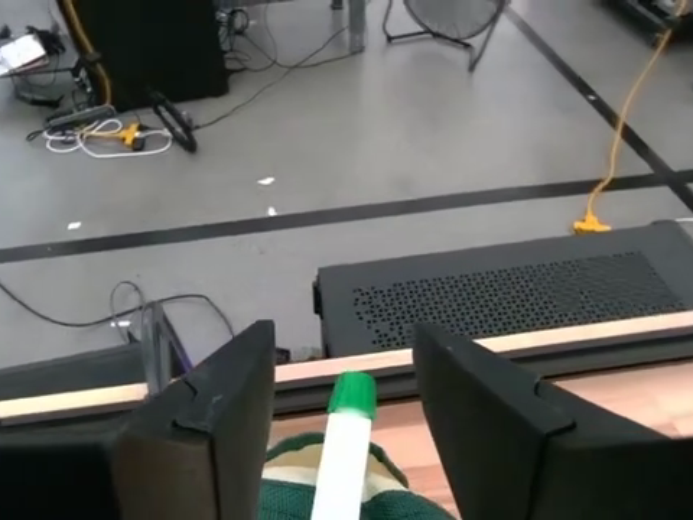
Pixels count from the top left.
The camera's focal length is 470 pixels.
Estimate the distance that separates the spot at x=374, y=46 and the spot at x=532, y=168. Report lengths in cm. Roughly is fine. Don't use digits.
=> one hundred sixteen centimetres
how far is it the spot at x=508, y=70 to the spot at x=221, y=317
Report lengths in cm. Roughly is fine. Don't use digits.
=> one hundred eighty-seven centimetres
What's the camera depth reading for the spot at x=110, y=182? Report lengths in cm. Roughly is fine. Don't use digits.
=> one hundred seventy-nine centimetres
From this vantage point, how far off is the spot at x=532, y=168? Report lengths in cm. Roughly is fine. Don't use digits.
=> one hundred eighty-seven centimetres
